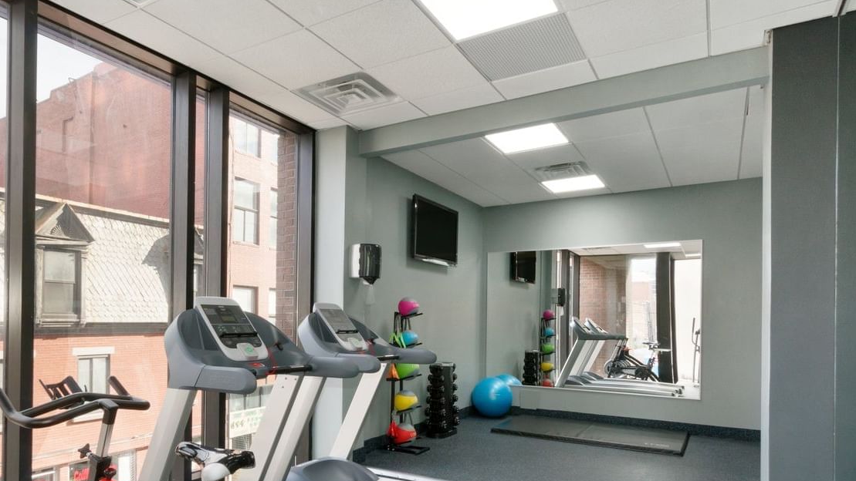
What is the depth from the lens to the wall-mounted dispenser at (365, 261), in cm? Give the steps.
Opposite edges: (368, 243), (368, 284)
Real size parallel to the image plane ≈ 34.8 cm
Apparent size = 284 − 243 = 41 px
Focal length ≈ 560 px
Depth = focal length × real size ÷ apparent size = 560 × 34.8 ÷ 41 = 475.3 cm
